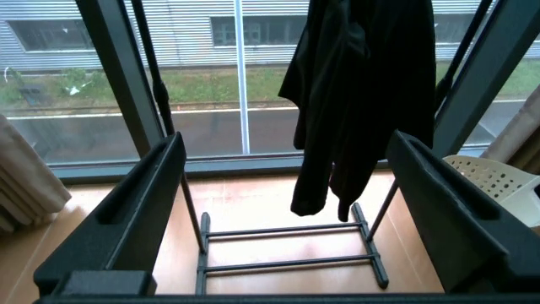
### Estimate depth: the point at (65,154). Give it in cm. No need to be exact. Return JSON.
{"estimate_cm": 142}

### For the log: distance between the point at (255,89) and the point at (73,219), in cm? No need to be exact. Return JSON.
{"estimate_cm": 109}

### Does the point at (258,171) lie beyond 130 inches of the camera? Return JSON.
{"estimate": false}

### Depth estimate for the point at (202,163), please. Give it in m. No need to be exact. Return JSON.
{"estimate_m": 1.53}

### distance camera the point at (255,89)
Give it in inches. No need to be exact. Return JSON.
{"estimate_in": 51}

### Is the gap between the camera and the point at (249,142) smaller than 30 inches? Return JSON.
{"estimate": false}

